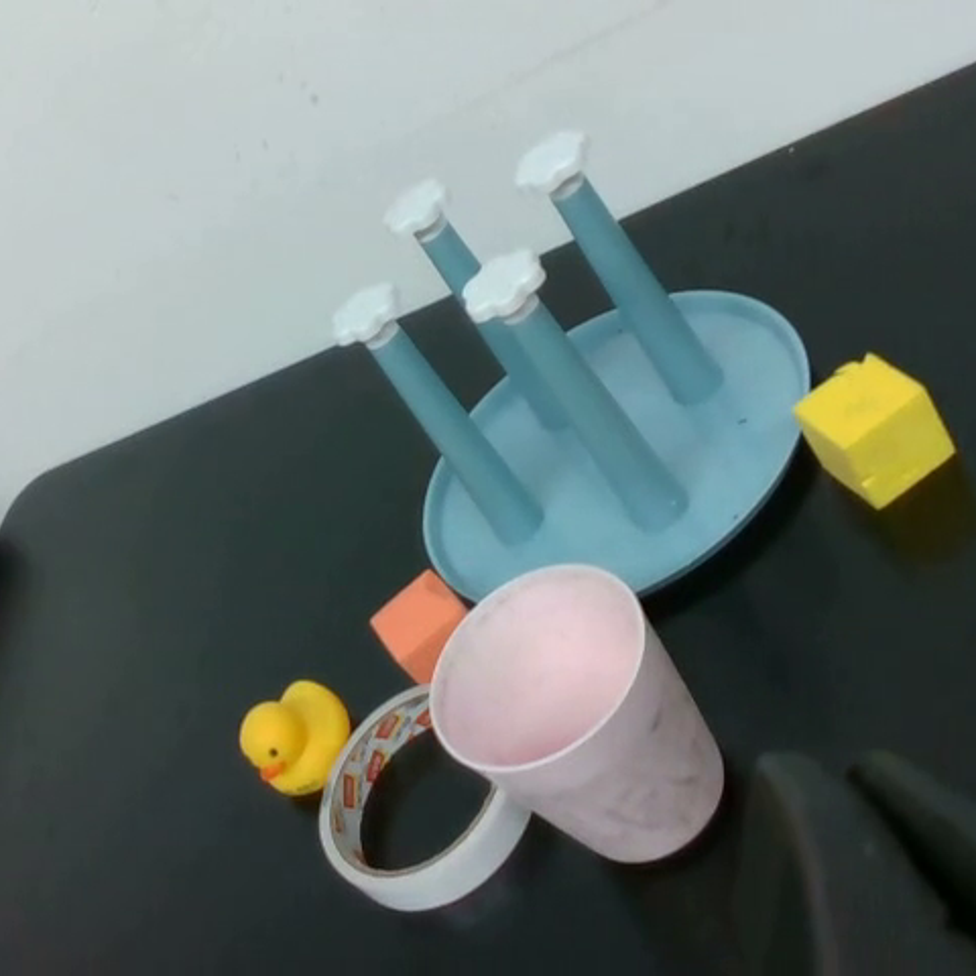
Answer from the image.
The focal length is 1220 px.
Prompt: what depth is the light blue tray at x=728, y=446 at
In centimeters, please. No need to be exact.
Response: 42 cm.

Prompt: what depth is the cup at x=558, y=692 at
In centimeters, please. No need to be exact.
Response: 36 cm.

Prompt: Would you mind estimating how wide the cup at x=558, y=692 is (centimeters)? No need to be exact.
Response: 6 cm.

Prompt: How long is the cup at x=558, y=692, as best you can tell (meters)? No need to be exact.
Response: 0.08 m.

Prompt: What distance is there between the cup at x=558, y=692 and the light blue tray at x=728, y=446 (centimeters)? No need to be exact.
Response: 12 cm.

